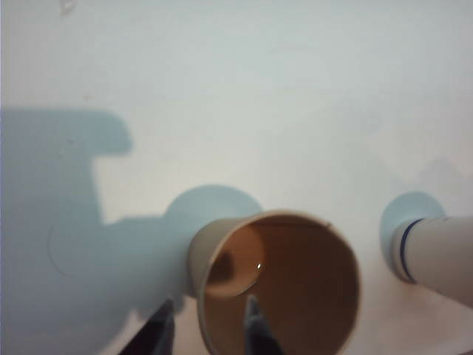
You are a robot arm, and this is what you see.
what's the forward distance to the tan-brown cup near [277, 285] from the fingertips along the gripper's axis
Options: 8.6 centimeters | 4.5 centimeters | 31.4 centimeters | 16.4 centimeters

8.6 centimeters

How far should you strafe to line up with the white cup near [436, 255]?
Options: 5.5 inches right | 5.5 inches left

5.5 inches right

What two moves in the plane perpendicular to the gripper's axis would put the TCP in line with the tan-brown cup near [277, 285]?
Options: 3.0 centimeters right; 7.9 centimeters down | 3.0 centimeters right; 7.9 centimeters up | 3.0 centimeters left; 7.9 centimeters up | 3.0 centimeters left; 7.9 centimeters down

3.0 centimeters right; 7.9 centimeters down

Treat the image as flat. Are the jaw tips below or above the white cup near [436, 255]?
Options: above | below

below

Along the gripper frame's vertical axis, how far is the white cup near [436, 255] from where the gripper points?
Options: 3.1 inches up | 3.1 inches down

3.1 inches down

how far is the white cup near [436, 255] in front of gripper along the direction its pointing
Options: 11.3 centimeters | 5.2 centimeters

11.3 centimeters

